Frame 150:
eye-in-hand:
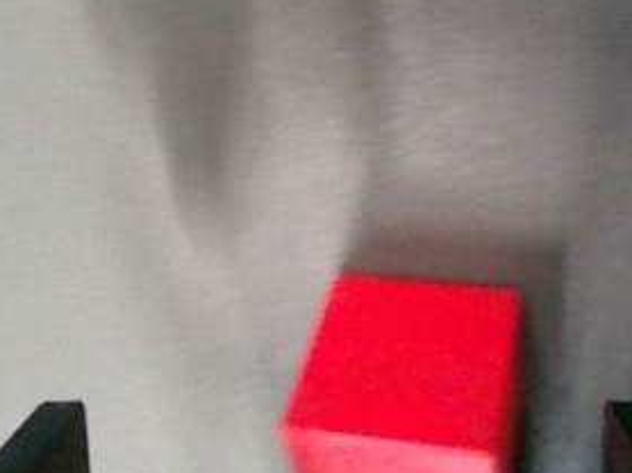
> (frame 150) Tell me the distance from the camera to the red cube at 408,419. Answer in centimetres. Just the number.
13.9
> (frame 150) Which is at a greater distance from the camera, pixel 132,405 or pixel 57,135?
pixel 132,405
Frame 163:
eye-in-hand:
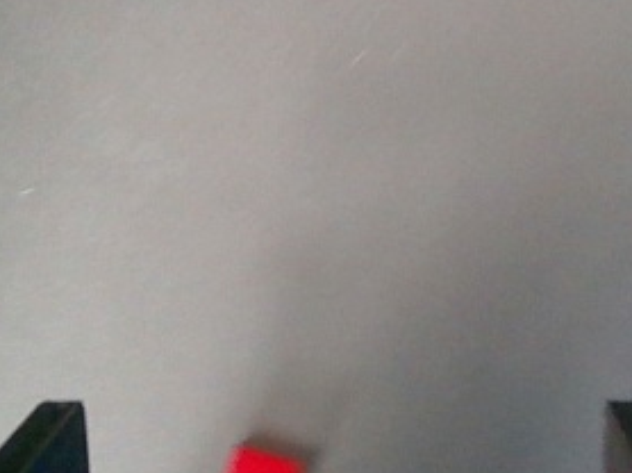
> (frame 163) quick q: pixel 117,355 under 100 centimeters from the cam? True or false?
true
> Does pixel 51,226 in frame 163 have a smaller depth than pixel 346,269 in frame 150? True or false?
false
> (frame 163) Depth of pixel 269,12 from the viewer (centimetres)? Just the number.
36.9
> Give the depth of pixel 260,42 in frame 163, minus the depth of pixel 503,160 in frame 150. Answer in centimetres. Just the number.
23.6
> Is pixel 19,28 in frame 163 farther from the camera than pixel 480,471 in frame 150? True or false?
true
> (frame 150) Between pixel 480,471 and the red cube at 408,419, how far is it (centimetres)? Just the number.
1.3
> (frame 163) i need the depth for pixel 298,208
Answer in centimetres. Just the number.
41.2
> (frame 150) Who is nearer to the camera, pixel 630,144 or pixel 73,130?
pixel 630,144
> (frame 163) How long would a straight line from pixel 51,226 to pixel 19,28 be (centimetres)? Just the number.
9.5
